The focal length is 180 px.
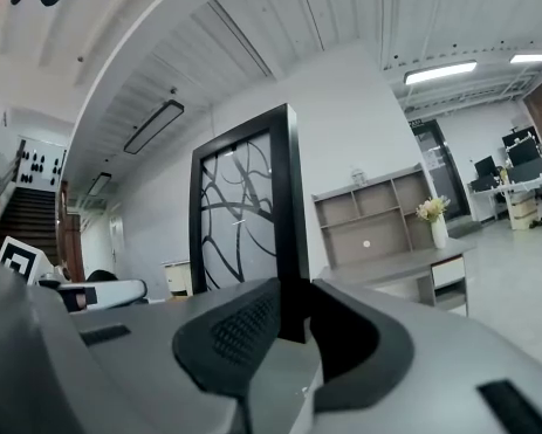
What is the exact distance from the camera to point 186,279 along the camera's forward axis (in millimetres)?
1574

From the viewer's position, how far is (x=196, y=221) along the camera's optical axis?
0.152 meters

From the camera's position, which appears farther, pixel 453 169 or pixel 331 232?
pixel 453 169

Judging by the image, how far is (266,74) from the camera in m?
1.720

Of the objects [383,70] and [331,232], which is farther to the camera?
[383,70]

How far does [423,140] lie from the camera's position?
2.804m

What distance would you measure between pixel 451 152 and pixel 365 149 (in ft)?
10.864

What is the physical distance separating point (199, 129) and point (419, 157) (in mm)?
2584

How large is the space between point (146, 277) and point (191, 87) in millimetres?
3104

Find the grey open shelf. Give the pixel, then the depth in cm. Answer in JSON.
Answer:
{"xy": [376, 219], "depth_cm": 125.0}

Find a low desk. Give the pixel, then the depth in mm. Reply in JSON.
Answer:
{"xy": [414, 273], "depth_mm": 793}

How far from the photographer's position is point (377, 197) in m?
1.243

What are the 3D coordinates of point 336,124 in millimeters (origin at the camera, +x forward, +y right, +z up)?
(1377, 578, 829)

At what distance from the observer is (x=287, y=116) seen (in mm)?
113

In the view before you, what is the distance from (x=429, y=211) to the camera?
2.688 ft

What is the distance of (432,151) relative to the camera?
2.735 m

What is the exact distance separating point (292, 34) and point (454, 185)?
13.670 feet

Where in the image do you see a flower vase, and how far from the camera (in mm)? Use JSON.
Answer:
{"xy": [432, 217], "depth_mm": 816}

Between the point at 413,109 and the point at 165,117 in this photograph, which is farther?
the point at 413,109

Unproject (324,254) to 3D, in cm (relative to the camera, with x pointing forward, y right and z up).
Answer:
(146.3, 45.5, -32.8)
